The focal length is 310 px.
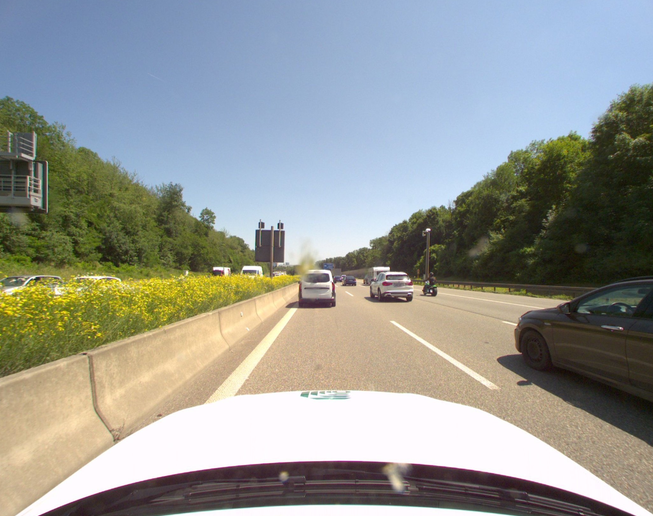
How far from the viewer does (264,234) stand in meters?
19.3

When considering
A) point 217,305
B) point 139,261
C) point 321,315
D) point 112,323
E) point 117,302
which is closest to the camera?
point 112,323

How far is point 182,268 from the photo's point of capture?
69.8m

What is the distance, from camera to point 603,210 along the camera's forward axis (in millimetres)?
24286

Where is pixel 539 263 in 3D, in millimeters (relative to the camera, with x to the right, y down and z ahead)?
(20796, 553, 30509)

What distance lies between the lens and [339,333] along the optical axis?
7968 mm

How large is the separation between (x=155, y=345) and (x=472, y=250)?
47.3 meters

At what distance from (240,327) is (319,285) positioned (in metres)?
6.98

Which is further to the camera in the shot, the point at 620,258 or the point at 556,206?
the point at 556,206

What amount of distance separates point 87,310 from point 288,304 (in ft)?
42.4

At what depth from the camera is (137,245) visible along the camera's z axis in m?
53.2

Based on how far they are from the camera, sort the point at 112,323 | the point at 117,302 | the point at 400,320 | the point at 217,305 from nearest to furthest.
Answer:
1. the point at 112,323
2. the point at 117,302
3. the point at 217,305
4. the point at 400,320

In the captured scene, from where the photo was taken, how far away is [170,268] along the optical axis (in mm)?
67716

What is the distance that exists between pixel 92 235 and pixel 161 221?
27.0 m

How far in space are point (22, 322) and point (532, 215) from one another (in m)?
44.4

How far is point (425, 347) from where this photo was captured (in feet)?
20.6

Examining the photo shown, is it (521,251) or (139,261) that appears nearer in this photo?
(521,251)

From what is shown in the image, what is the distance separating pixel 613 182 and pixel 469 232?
24.5m

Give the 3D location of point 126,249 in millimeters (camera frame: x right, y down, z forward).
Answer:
(-32401, -1328, 49519)

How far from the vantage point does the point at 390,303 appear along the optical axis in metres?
15.9

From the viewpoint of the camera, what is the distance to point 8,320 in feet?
7.86

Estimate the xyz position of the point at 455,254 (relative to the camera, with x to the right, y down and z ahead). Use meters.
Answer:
(23.28, -0.45, 56.05)

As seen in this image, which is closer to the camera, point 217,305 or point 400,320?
point 217,305
